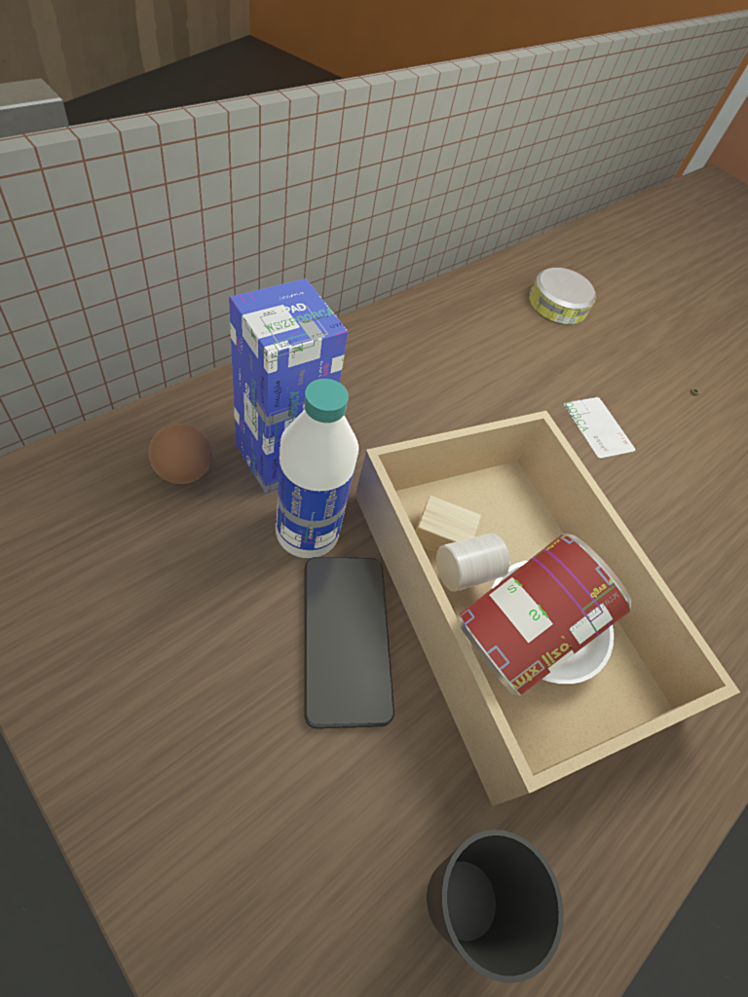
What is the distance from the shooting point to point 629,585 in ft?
1.751

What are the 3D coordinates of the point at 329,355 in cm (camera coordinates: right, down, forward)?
(-3.5, -11.3, 46.4)

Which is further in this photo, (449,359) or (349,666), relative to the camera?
(449,359)

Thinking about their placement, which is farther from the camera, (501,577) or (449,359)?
(449,359)

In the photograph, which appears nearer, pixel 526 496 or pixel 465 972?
pixel 465 972

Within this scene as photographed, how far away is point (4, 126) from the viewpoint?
4.363 ft

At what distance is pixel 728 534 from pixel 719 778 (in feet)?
0.879

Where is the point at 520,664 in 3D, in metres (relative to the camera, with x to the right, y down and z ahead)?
(0.103, 0.117, 0.411)

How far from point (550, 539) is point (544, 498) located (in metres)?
0.048

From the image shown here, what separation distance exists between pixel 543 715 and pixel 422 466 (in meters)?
0.250

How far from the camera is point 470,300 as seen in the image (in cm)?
80.3

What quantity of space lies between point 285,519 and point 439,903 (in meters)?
0.295

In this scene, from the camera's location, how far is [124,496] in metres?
0.549

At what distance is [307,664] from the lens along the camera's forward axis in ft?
1.583

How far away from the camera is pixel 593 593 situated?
40.8cm

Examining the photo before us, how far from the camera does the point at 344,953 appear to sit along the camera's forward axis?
1.275ft

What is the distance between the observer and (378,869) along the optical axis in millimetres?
418
